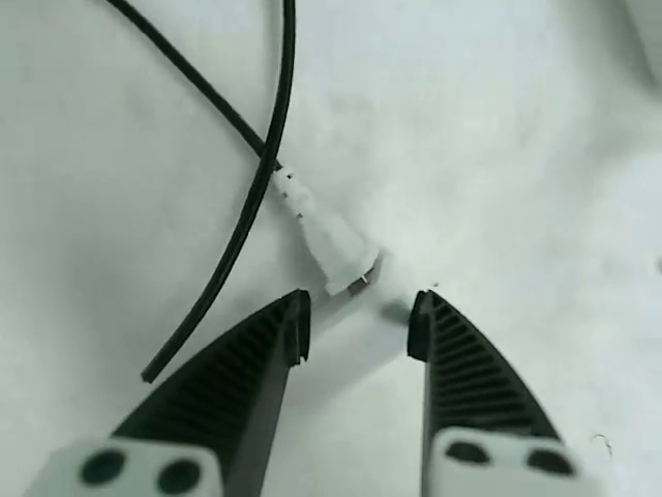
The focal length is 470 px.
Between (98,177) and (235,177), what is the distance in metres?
0.048

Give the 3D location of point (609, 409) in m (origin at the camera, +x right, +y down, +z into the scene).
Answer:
(0.104, 0.061, 0.172)

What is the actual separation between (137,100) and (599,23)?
5.38 inches

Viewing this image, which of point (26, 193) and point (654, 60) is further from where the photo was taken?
point (26, 193)

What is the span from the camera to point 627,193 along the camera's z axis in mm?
143

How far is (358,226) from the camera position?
15.7 centimetres

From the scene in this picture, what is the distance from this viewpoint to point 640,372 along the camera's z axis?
0.165 meters

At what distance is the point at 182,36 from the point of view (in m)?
0.141

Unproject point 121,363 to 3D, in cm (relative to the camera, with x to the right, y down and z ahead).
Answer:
(-8.2, 4.9, 19.1)

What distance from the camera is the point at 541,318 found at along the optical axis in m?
0.161

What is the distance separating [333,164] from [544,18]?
7.1 centimetres

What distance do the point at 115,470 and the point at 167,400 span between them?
2.0 cm

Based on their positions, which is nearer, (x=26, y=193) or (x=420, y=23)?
(x=420, y=23)

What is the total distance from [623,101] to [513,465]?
0.110 metres

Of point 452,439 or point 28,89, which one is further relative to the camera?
point 28,89

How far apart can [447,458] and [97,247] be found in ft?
0.477

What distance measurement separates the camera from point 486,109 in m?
0.138

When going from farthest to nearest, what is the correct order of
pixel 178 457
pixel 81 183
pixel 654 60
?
pixel 81 183, pixel 654 60, pixel 178 457

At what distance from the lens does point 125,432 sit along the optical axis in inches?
3.24

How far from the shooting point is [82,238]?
172 millimetres

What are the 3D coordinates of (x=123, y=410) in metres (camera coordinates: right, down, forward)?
(-0.085, 0.071, 0.200)

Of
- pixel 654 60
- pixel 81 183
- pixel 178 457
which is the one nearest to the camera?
pixel 178 457

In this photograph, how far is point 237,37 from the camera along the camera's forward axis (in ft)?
0.456
